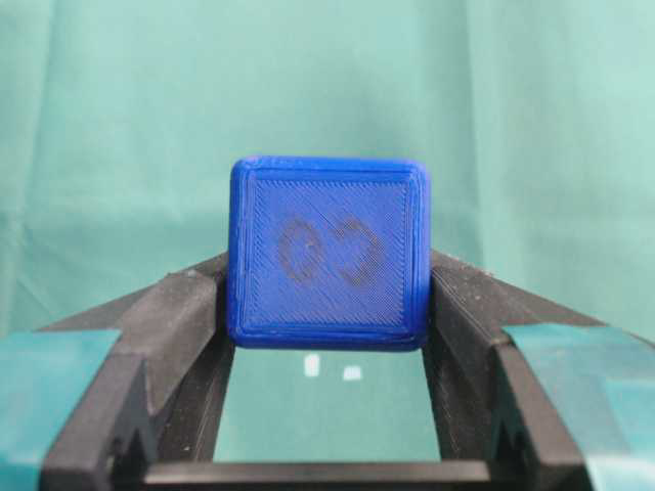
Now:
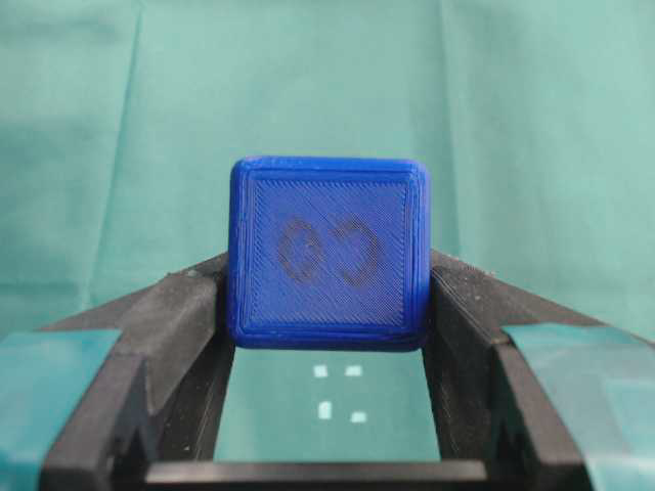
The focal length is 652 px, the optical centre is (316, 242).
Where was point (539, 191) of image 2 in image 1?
[573, 95]
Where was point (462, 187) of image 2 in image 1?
[478, 90]
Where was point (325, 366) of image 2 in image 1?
hidden
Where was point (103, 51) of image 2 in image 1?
out of view
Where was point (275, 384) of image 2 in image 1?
hidden
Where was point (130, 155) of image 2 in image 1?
[68, 54]
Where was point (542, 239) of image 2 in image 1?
[576, 155]
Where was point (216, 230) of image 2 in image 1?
[175, 146]
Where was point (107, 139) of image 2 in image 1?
[40, 34]
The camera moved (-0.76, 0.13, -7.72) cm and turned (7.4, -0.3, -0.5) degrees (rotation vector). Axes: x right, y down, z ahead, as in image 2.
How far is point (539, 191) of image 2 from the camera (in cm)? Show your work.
Match in image 1: (573, 95)
Lens distortion: small
Without the rotation = (573, 95) rotated by (-7.4, 0.3, 0.5) degrees = (573, 183)
Parallax in x = 573 − 539 = 34 px
Pixels from centre = 573 − 316 = 257 px
Depth = (focal length × move right − pixels from centre × move ahead) ÷ parallax = (652 × (-0.76) − 257 × (-7.72)) ÷ 34 = (-495.52 − (-1984.04)) ÷ 34 = 1488.52 ÷ 34 = 43.8 cm
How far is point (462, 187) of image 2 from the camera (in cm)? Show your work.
Match in image 1: (478, 90)
Lens distortion: small
Without the rotation = (478, 90) rotated by (-7.4, 0.3, 0.5) degrees = (479, 178)
Parallax in x = 479 − 462 = 17 px
Pixels from centre = 479 − 316 = 163 px
Depth = (focal length × move right − pixels from centre × move ahead) ÷ parallax = (652 × (-0.76) − 163 × (-7.72)) ÷ 17 = (-495.52 − (-1258.36)) ÷ 17 = 762.84 ÷ 17 = 44.9 cm
